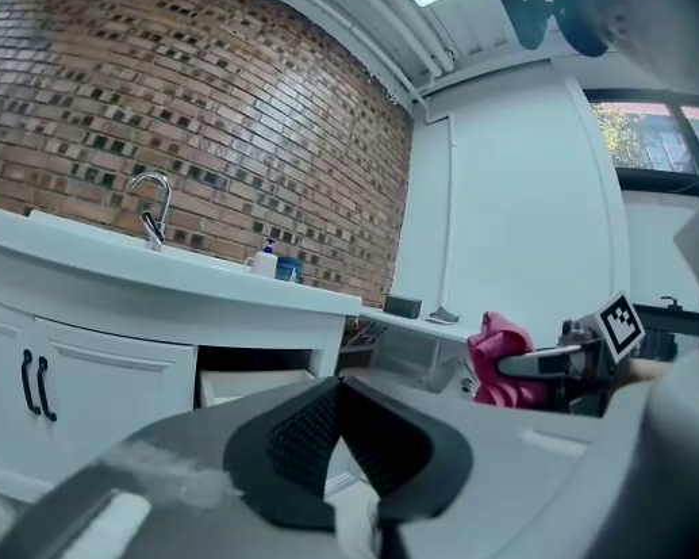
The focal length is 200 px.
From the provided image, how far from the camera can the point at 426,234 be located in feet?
4.408

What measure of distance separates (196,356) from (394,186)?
147.8cm

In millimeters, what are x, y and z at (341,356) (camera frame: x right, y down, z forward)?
(-41, 428, 1092)

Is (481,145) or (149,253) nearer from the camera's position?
(149,253)

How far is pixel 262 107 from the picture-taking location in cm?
70.7

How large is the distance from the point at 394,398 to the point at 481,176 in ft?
4.949

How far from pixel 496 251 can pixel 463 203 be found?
14.79 inches

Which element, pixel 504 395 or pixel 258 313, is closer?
pixel 504 395

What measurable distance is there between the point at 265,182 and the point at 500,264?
4.166 feet

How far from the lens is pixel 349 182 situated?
109.5cm

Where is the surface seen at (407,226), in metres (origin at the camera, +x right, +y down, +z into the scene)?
(0.430, -0.384, 1.449)

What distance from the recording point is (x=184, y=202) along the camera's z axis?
57.5cm

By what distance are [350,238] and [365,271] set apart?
0.233m

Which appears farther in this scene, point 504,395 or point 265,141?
point 265,141

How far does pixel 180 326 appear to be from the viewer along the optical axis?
272 millimetres

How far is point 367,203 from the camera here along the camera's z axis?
1208 millimetres

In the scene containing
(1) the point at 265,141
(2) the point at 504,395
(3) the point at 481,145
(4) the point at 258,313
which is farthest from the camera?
(3) the point at 481,145

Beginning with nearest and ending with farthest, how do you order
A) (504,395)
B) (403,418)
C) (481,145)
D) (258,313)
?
1. (403,418)
2. (504,395)
3. (258,313)
4. (481,145)

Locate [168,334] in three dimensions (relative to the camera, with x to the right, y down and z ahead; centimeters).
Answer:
(-29.7, 9.6, 25.8)

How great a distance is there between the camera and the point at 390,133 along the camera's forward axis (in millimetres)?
1313

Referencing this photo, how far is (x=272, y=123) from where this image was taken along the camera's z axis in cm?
75.2

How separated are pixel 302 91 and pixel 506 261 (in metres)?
1.433

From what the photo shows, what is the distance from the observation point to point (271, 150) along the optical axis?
773mm
